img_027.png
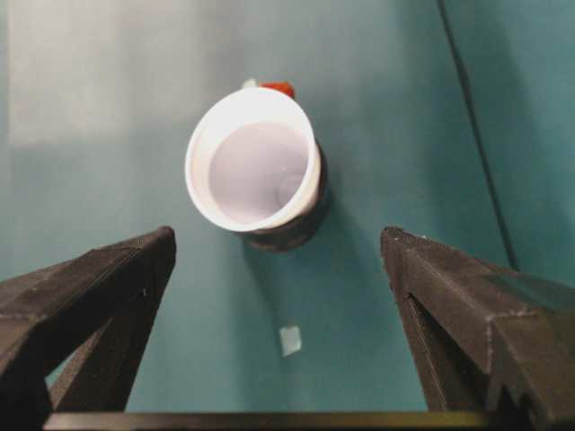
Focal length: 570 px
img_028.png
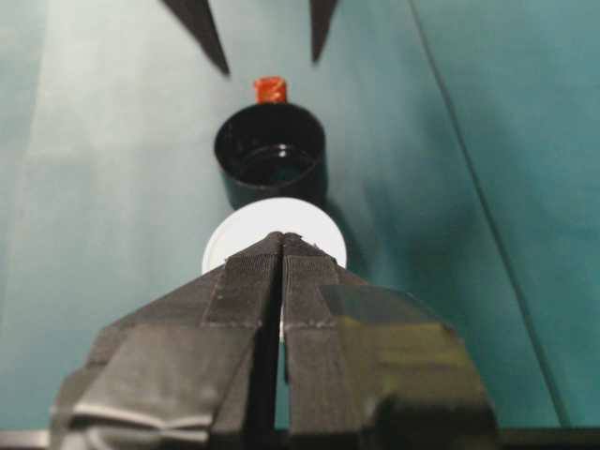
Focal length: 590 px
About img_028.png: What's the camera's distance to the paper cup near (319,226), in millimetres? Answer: 335 mm
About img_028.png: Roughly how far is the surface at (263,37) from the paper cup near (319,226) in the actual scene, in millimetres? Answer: 268 mm
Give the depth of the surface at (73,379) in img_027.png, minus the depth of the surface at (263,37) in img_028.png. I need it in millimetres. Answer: -439 mm
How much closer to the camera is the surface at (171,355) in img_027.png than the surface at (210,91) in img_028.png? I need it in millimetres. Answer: 122 mm
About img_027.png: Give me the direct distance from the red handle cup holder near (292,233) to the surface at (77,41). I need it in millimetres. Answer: 248 mm
